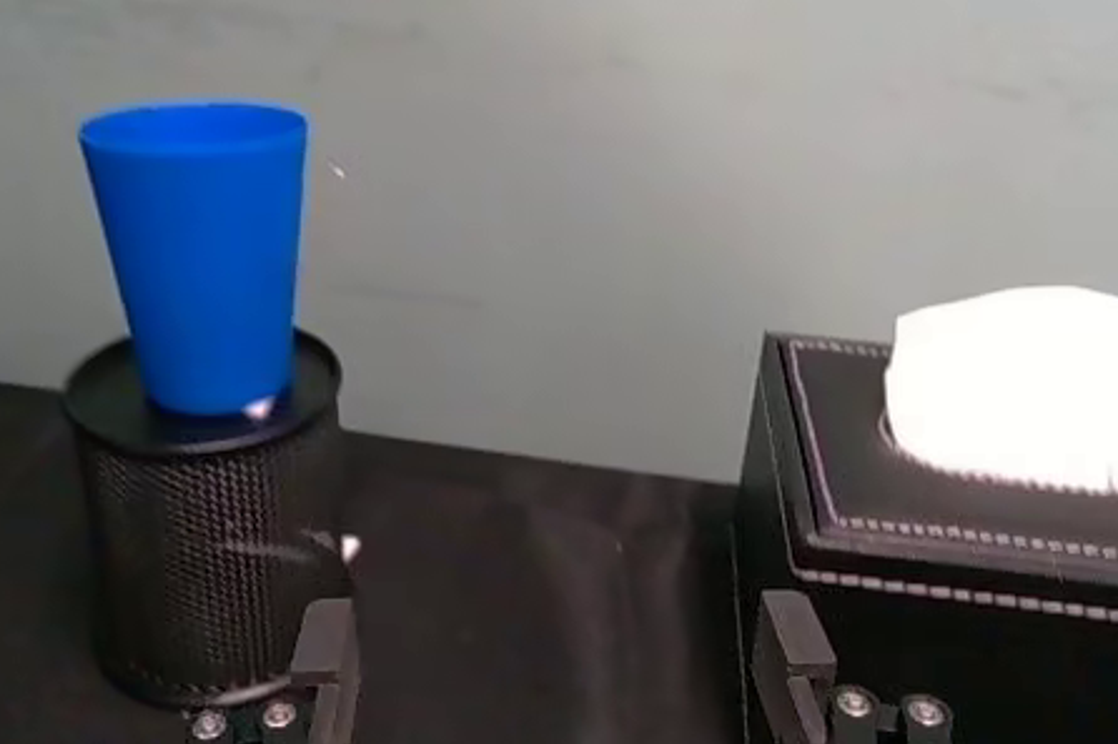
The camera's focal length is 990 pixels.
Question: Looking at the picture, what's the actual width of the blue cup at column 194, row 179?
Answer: 5.0 cm.

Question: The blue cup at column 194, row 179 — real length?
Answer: 9.4 cm.

